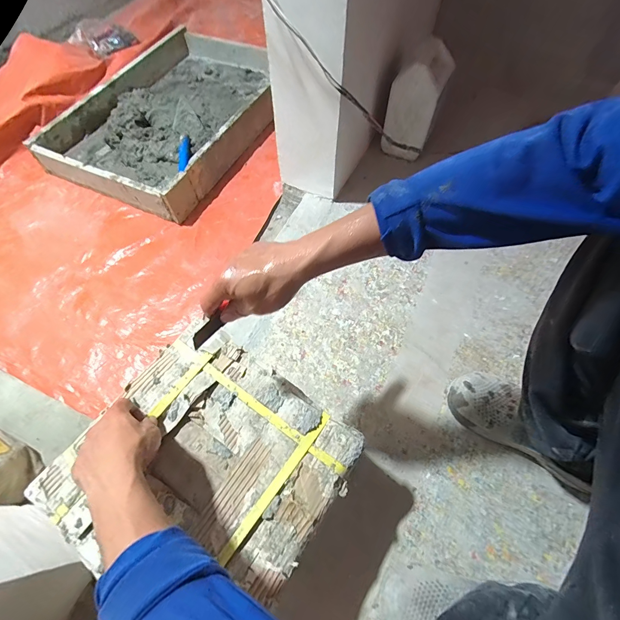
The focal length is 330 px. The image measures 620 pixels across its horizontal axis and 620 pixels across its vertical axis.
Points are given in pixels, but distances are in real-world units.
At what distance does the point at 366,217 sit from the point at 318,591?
0.540m

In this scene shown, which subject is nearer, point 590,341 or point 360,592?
point 590,341

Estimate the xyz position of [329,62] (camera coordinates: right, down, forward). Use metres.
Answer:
(0.034, -0.432, 0.595)

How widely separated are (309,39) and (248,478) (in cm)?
69.4

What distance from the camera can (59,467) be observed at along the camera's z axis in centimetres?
41.2

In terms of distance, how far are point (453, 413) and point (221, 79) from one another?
134.3 centimetres

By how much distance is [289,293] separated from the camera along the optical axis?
335mm

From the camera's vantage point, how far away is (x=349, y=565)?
0.505 m

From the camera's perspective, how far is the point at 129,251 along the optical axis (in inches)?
34.34

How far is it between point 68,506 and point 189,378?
0.200 metres

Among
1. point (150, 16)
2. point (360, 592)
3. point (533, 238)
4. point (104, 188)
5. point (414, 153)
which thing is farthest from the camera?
point (150, 16)

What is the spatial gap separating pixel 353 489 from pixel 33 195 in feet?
3.883

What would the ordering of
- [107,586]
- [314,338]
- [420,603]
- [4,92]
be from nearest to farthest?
[107,586]
[420,603]
[314,338]
[4,92]

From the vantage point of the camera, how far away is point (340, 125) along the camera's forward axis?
0.688 m

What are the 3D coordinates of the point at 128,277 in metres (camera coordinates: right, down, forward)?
(-0.455, -0.081, 0.832)

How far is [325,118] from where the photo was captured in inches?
26.80

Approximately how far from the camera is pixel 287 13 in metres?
0.568

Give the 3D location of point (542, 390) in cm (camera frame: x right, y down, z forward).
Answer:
(27.7, 9.6, 39.8)

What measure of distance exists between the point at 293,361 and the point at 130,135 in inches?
34.58

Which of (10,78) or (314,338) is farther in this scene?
(10,78)

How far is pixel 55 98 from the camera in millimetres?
1130

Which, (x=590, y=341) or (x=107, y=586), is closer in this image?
(x=107, y=586)

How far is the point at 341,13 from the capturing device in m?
0.538
